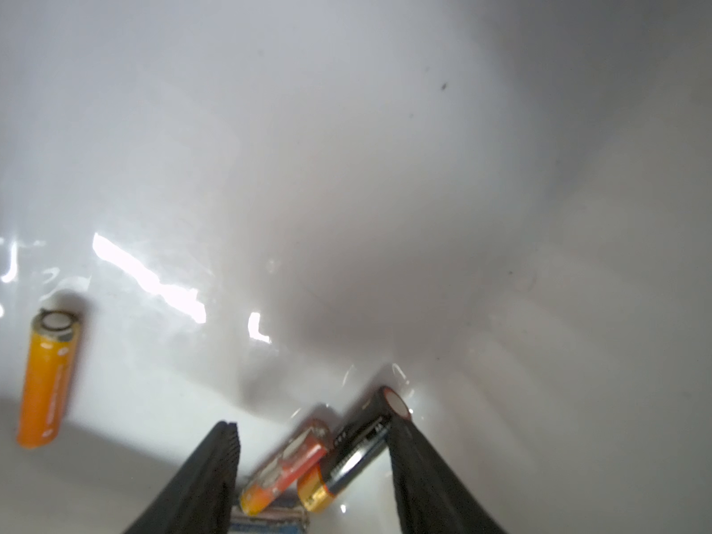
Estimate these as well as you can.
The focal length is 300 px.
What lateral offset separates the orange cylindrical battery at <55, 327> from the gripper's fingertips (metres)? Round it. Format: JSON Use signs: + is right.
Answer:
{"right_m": -0.07}
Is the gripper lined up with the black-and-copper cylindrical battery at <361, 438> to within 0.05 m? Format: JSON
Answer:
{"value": true}
